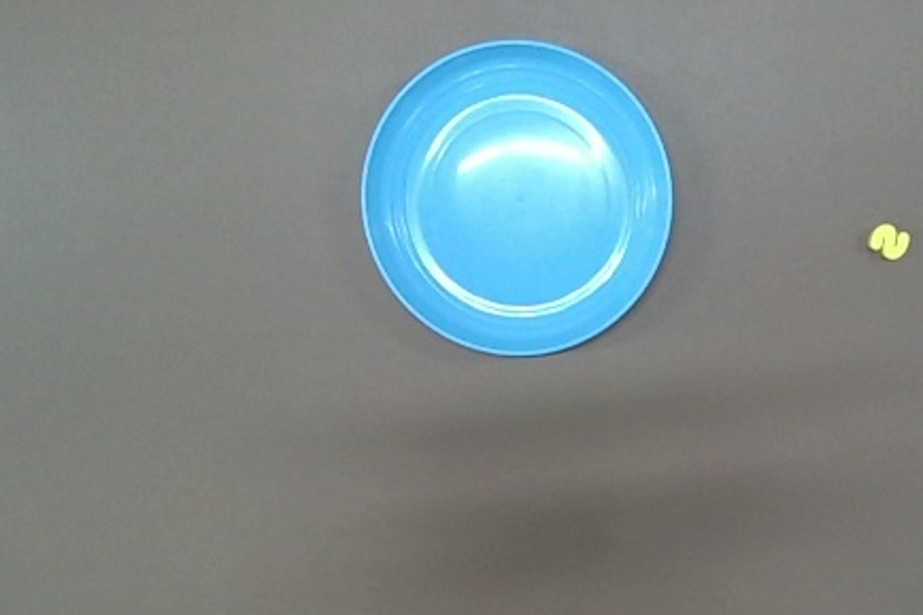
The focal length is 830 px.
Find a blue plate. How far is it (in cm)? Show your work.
Pixel: (517, 171)
Endpoints: (516, 41), (516, 354)
Apparent size = 354 - 41 = 313 px
Real size: about 19.8 cm
Distance = focal length * real size / apparent size = 830 * 19.8 / 313 = 52.5 cm
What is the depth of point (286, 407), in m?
0.57
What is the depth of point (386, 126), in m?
0.52
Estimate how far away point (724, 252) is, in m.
0.55
